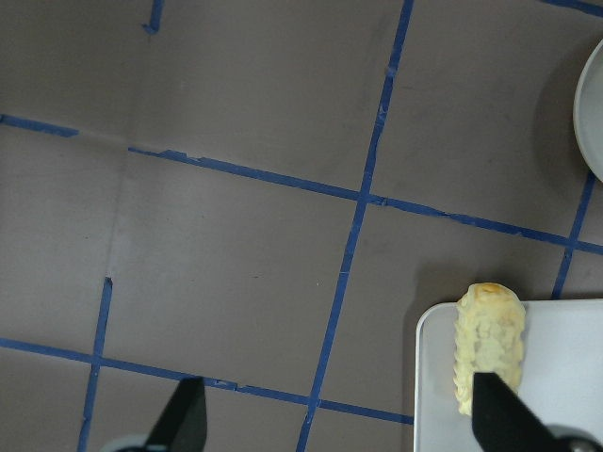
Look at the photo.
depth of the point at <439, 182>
18.2 inches

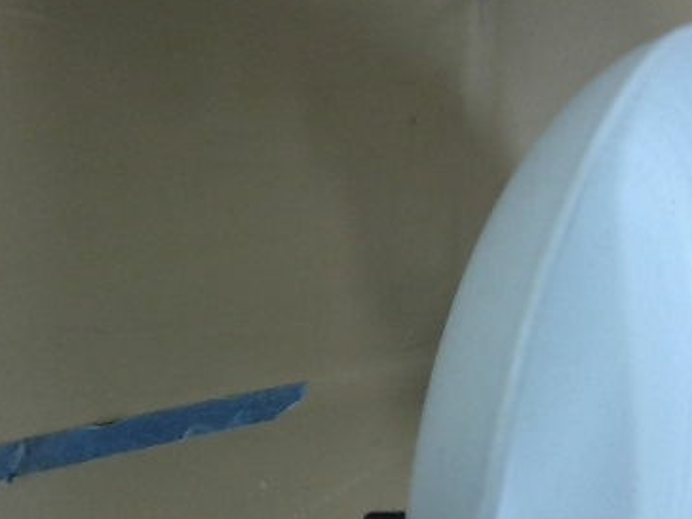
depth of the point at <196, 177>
8.9 inches

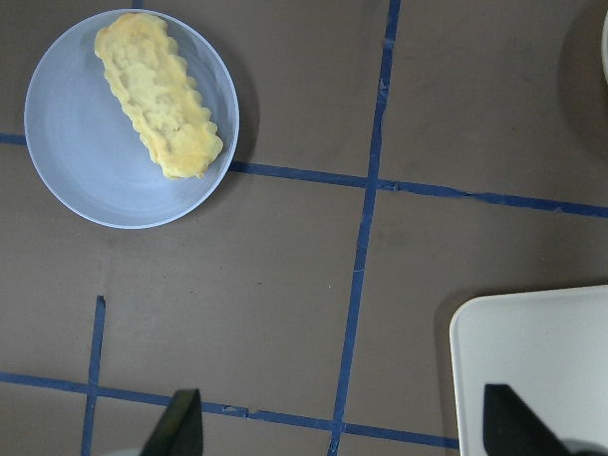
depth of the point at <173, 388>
17.9 inches

